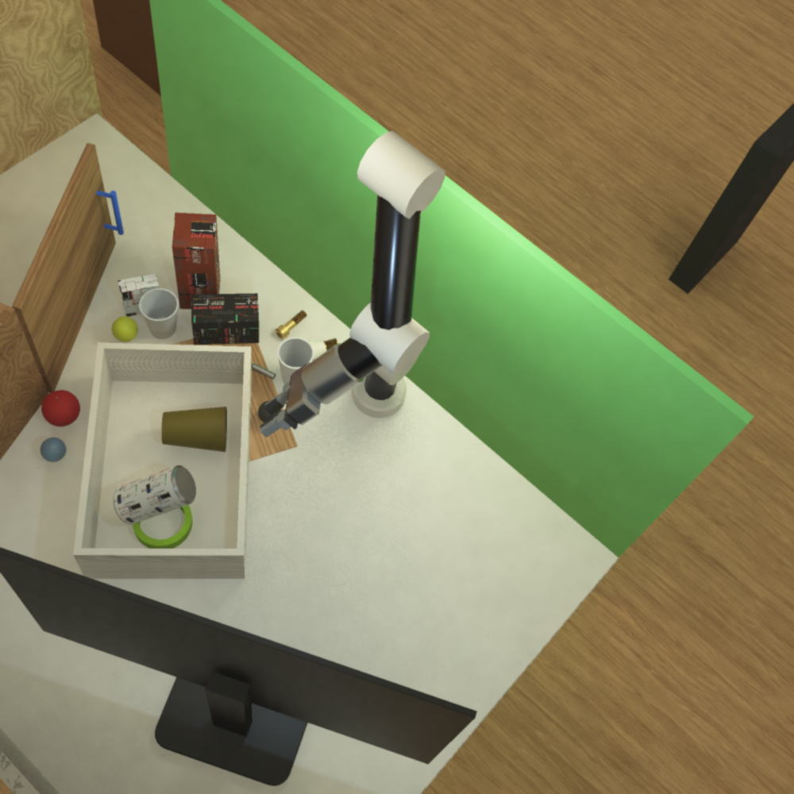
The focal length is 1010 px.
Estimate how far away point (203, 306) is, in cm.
183.7
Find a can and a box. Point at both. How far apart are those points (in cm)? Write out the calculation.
Can: at (154, 495), depth: about 161.7 cm
Box: at (195, 256), depth: about 177.3 cm
Offset across the image: about 40.6 cm
Depth offset = 177.3 - 161.7 = 15.6 cm
Distance = sqrt(offset across the image^2 + depth offset^2) = sqrt(40.6^2 + 15.6^2) = 43.5 cm
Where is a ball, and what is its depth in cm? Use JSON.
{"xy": [53, 449], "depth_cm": 171.8}
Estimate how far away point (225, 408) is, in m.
1.75
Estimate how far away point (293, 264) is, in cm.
236.4
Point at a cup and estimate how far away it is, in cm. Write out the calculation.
Pixel: (196, 429)
Edge pixels: (161, 429), (226, 429)
Size in the image = 226 - 161 = 65 px
Real size: about 11.1 cm
Depth = focal length * real size / size in the image = 1010 * 11.1 / 65 = 172.5 cm
